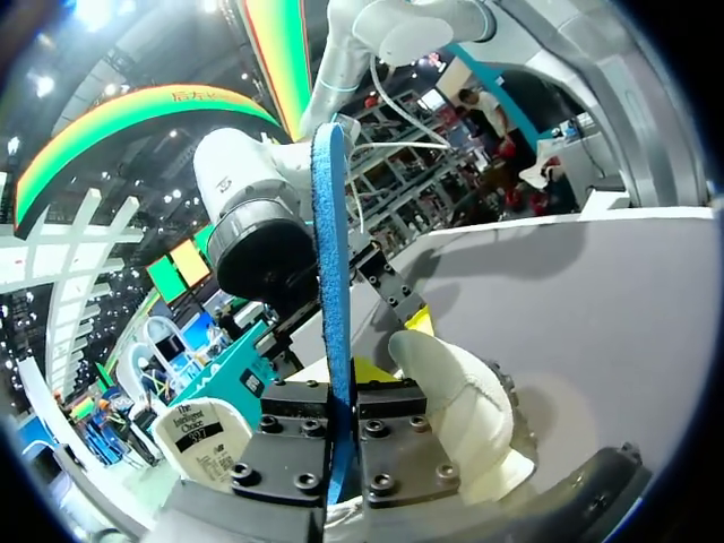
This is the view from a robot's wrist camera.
**Is it the spot at pixel (378, 151) or the blue-edged insole located at (330, 284) that's farther from the camera?**
the spot at pixel (378, 151)

**am i right that the spot at pixel (505, 171) is further from camera than the spot at pixel (230, 204)**
yes

**How long would a straight line from the blue-edged insole located at (330, 284) to the spot at pixel (510, 230) be?**
0.470 m

**How do the spot at pixel (482, 233) and the spot at pixel (510, 230) compare, which is closer to the camera?**
the spot at pixel (510, 230)

